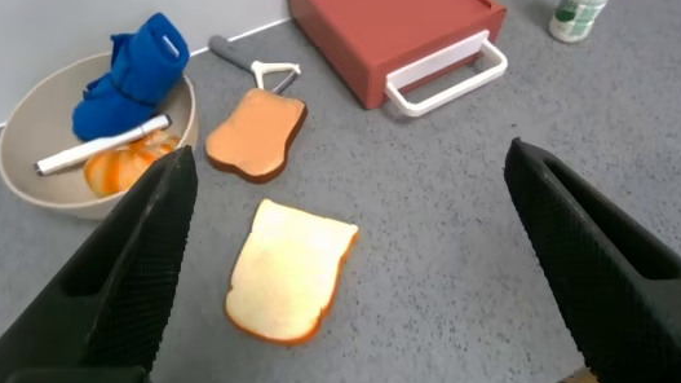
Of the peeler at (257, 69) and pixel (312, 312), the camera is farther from the peeler at (257, 69).
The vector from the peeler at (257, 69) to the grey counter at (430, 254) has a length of 32.9 centimetres.
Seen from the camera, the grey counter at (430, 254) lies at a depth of 43.8 centimetres.
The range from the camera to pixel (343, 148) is 50.3 centimetres.
